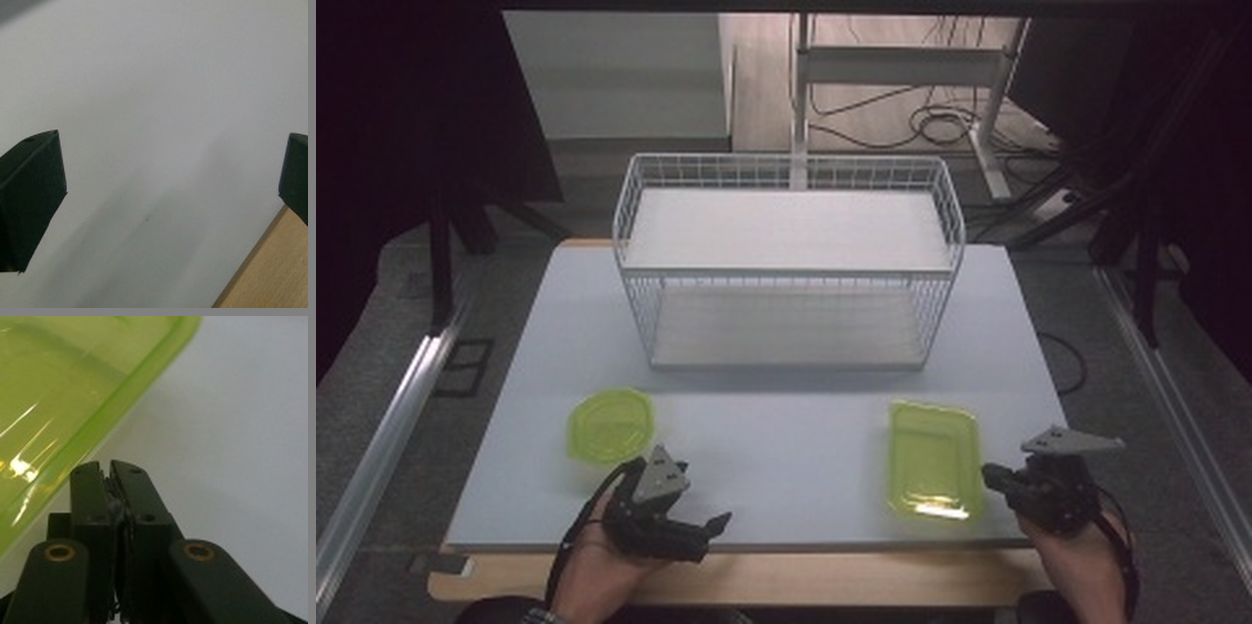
Find how much deeper the surface at (284,339) is than the surface at (52,575) in this image. I need it in inches. Answer in JSON.
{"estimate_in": 5.8}
Is the surface at (89,529) less than 2.1 inches from the camera? Answer in JSON.
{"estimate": false}
If you measured from the camera, how much farther would the surface at (291,590) be than the surface at (213,590) (inches)? Answer in JSON.
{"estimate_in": 3.6}
Camera-to-surface at (10,316) range (inches)? Answer in JSON.
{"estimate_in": 7.7}
what is distance of the surface at (166,566) to the camera
I need it in inches. Answer in JSON.
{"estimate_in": 2.9}
Find the real distance, not the image one, between the surface at (89,529) and the surface at (291,590). I need it in inches. Answer in JSON.
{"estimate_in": 4.2}
